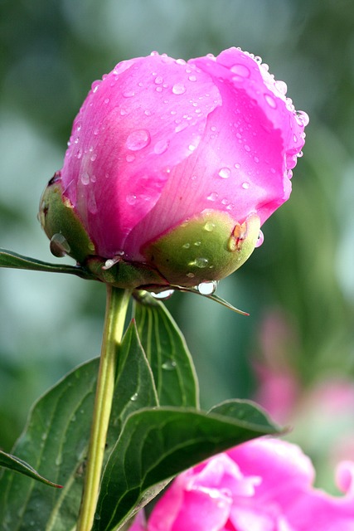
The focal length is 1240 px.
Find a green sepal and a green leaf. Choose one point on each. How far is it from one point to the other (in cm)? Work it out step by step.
Green sepal: pixel (203, 248), depth: about 22.3 cm
Green leaf: pixel (167, 452), depth: about 20.6 cm
Offset across the image: about 3.5 cm
Depth offset = 22.3 - 20.6 = 1.7 cm
Distance = sqrt(offset across the image^2 + depth offset^2) = sqrt(3.5^2 + 1.7^2) = 3.9 cm
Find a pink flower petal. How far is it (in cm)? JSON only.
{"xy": [232, 153], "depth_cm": 22.1}
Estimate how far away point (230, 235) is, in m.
0.224
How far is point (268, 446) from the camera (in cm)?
27.1
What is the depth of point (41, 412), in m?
0.253
